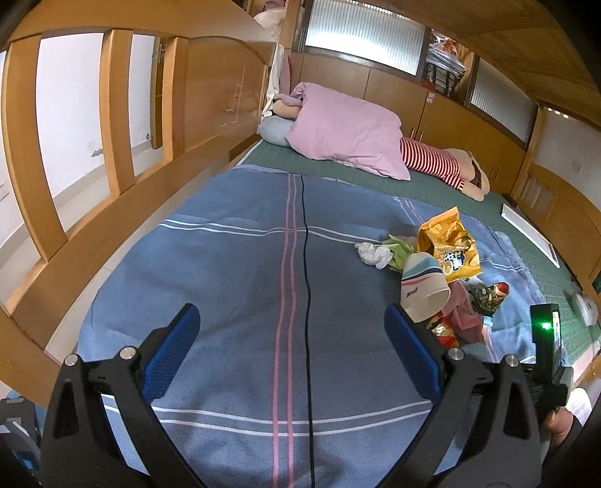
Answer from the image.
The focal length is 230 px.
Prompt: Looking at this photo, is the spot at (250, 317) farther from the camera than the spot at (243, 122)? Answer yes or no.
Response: no

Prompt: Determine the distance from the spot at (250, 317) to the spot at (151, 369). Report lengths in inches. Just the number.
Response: 8

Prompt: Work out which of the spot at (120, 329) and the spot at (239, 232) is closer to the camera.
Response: spot at (120, 329)

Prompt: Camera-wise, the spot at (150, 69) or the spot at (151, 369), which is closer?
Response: spot at (151, 369)

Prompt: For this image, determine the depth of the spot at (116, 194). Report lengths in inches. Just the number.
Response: 9

